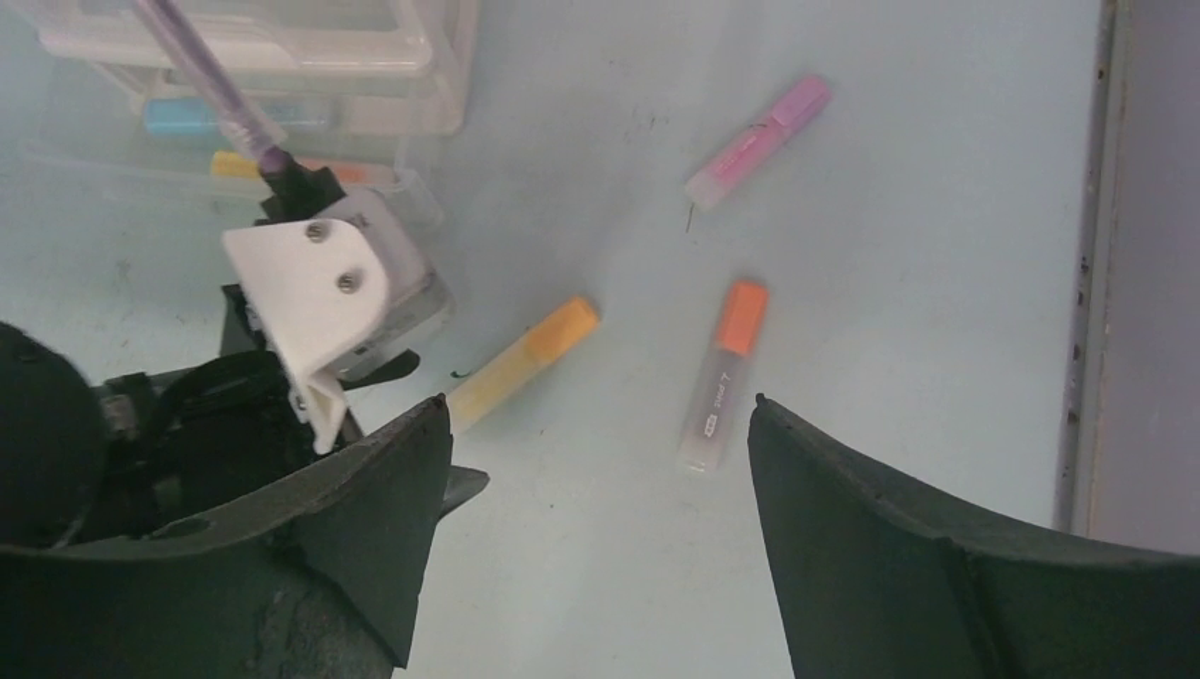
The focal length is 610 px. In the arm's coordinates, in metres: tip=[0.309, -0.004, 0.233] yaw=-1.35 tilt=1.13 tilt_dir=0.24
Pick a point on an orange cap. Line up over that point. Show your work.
Orange cap: pixel (747, 297)
Spot straight below the gripper: (614, 455)
Gap right in the image ≈ 0.080 m
Gap up in the image ≈ 0.094 m
Image right, in the arm's axes = (cos(yaw), sin(yaw)) = (cos(-1.35), sin(-1.35)) = (0.219, -0.976)
Image up, in the arm's axes = (-sin(yaw), cos(yaw)) = (0.976, 0.219)
Move = gap right · image right + gap up · image up = 0.080 · (0.219, -0.976) + 0.094 · (0.976, 0.219) = (0.109, -0.057) m
Target = tip + move = (0.309, -0.004) + (0.109, -0.057) = (0.418, -0.061) m
Distance to move = √(0.109² + (-0.057)²) = 0.123 m
Lined up before the move (within 0.02 m)? 0.123 ≥ 0.02, so no
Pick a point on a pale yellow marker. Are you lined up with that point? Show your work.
Pale yellow marker: pixel (552, 338)
Spot straight below the gripper: (614, 455)
Gap right in the image ≈ -0.037 m
Gap up in the image ≈ 0.068 m
Image right, in the arm's axes = (cos(yaw), sin(yaw)) = (cos(-1.35), sin(-1.35)) = (0.219, -0.976)
Image up, in the arm's axes = (-sin(yaw), cos(yaw)) = (0.976, 0.219)
Move = gap right · image right + gap up · image up = -0.037 · (0.219, -0.976) + 0.068 · (0.976, 0.219) = (0.058, 0.051) m
Target = tip + move = (0.309, -0.004) + (0.058, 0.051) = (0.367, 0.047) m
Distance to move = √(0.058² + 0.051²) = 0.077 m
Lined up (within 0.02 m)? 0.077 ≥ 0.02, so no
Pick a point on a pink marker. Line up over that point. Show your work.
Pink marker: pixel (756, 144)
Spot straight below the gripper: (614, 455)
Gap right in the image ≈ 0.091 m
Gap up in the image ≈ 0.196 m
Image right, in the arm's axes = (cos(yaw), sin(yaw)) = (cos(-1.35), sin(-1.35)) = (0.219, -0.976)
Image up, in the arm's axes = (-sin(yaw), cos(yaw)) = (0.976, 0.219)
Move = gap right · image right + gap up · image up = 0.091 · (0.219, -0.976) + 0.196 · (0.976, 0.219) = (0.211, -0.046) m
Target = tip + move = (0.309, -0.004) + (0.211, -0.046) = (0.520, -0.050) m
Distance to move = √(0.211² + (-0.046)²) = 0.216 m
Lined up before the move (within 0.02 m)? 0.216 ≥ 0.02, so no
